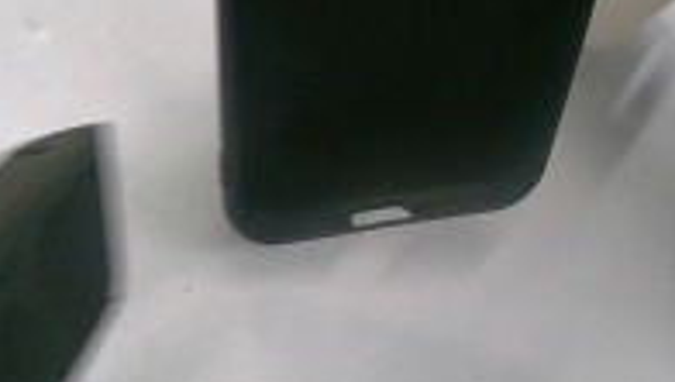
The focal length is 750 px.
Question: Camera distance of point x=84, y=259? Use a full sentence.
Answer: In camera coordinates, point x=84, y=259 has a depth of 0.084 meters.

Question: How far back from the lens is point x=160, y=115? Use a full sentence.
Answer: The scene depth at point x=160, y=115 is 0.193 meters.

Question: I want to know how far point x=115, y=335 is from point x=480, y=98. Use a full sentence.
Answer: As the crow flies, point x=115, y=335 to point x=480, y=98 is 0.095 meters.

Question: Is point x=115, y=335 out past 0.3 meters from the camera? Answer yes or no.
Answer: no

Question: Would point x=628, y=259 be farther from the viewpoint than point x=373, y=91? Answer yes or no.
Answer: yes

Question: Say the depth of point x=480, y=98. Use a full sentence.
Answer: The distance between the lens and point x=480, y=98 is 0.164 meters.

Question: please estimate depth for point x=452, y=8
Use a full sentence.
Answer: Point x=452, y=8 has a depth from the camera of 0.147 meters.

